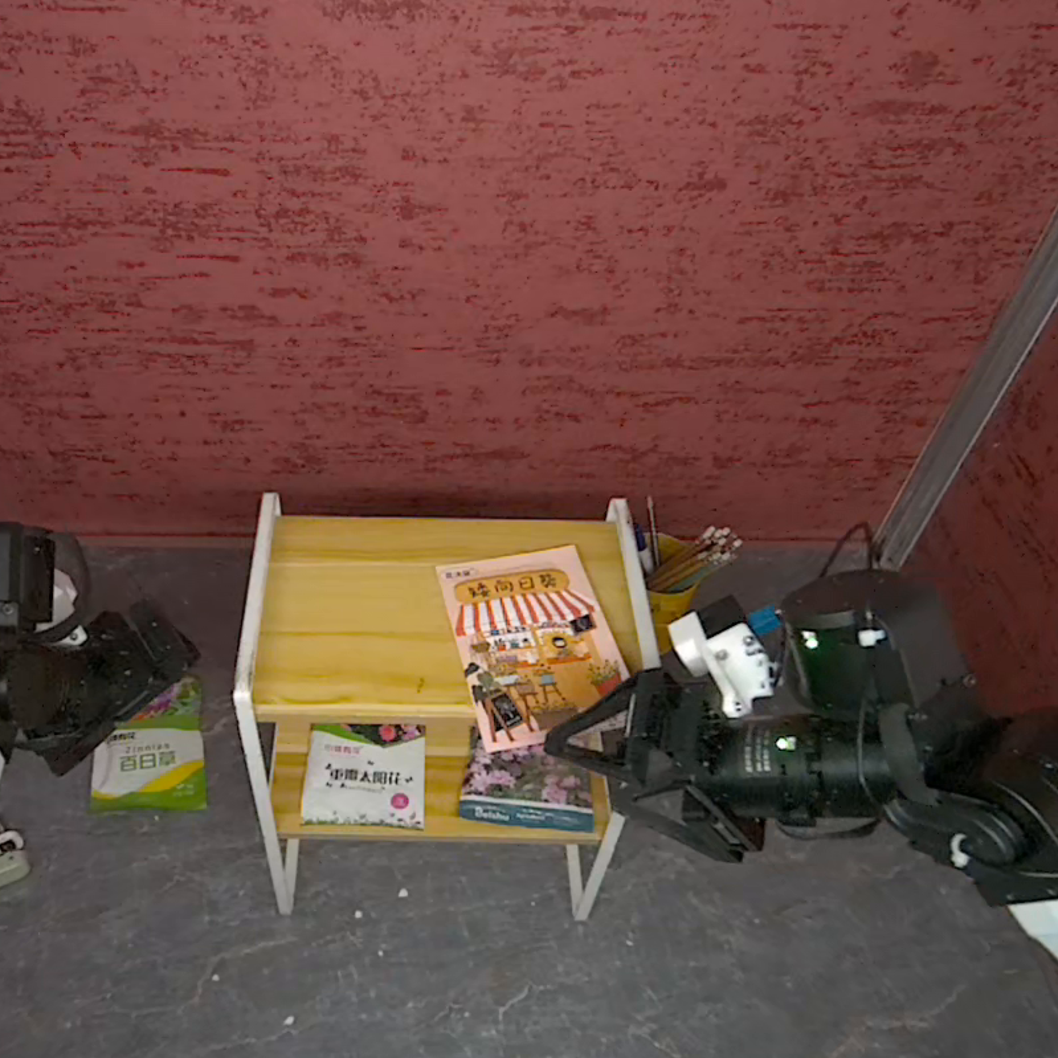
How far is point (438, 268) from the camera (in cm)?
96.9
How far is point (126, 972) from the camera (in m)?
0.887
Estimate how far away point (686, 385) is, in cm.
108.2
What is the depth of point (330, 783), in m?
0.823
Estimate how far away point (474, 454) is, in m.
1.167
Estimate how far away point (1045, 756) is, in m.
0.418
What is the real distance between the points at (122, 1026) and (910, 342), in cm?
106.2
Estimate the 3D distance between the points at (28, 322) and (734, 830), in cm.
87.2
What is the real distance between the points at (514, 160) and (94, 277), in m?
0.435
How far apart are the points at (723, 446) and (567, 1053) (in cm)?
71.6
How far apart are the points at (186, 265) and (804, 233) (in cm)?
61.7
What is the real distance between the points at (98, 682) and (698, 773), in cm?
39.6
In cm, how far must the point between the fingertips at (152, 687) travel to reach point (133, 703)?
10.1
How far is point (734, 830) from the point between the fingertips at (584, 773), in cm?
10.3
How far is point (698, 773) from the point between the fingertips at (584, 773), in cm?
10.8
